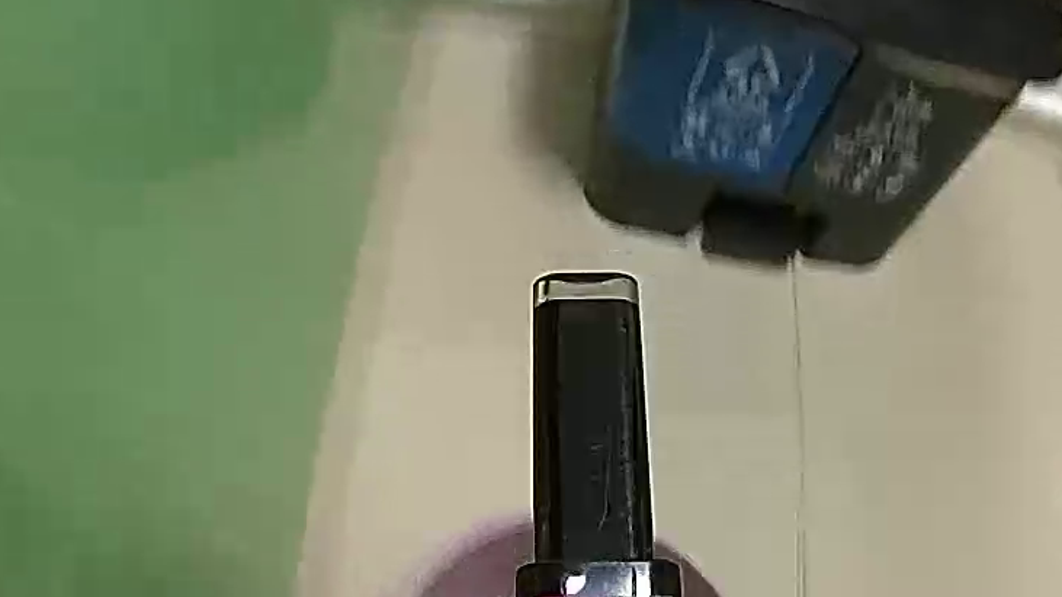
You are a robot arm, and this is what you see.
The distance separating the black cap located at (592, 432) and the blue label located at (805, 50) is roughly 65cm.
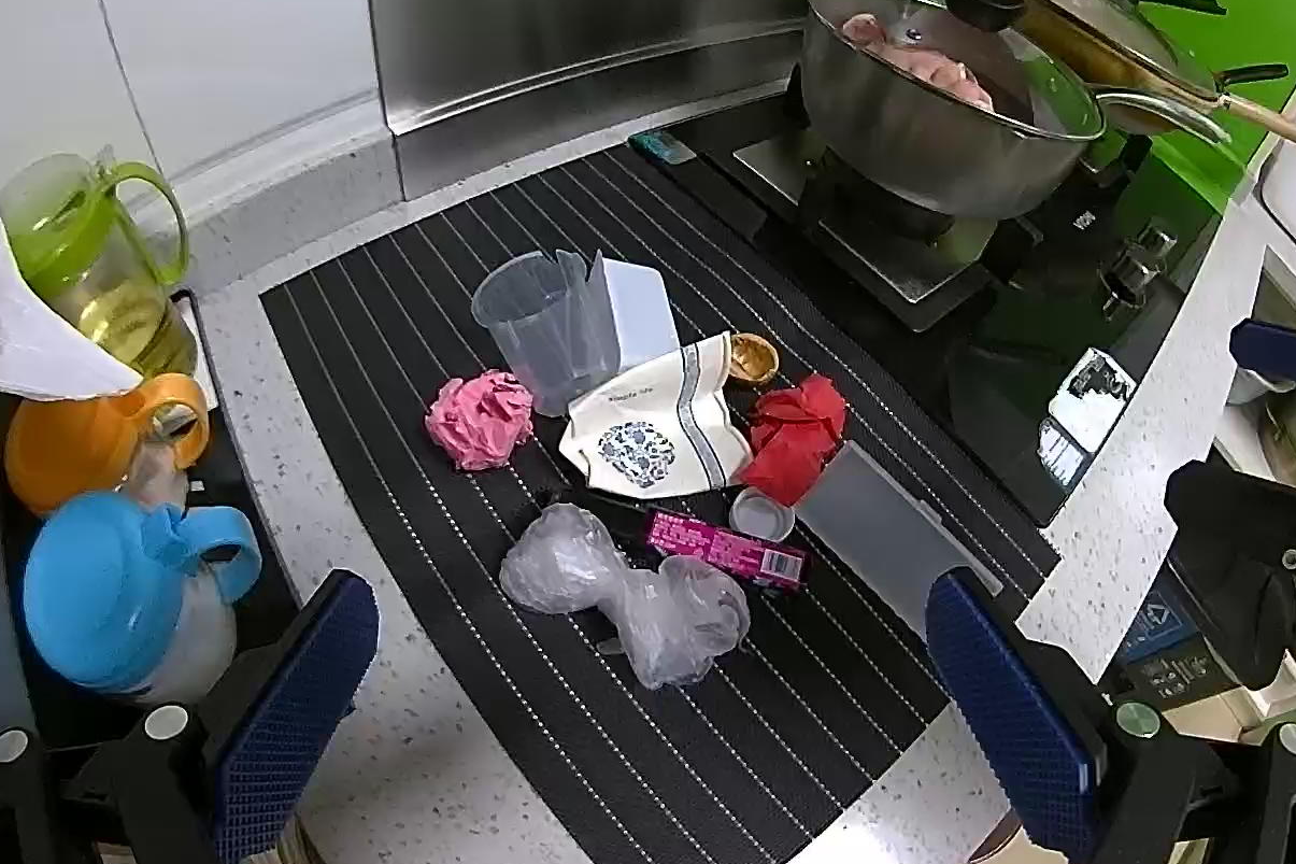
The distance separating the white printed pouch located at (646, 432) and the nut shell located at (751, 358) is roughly 9cm.
